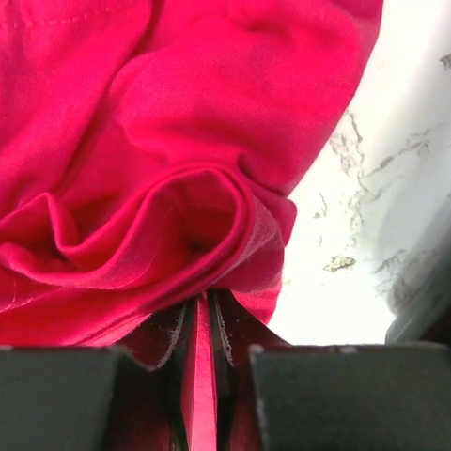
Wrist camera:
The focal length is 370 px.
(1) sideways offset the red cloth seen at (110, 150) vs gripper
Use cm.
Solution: 2.9 centimeters left
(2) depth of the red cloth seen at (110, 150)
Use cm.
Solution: 11.5 centimeters
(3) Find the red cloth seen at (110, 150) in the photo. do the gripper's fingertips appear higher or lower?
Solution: lower
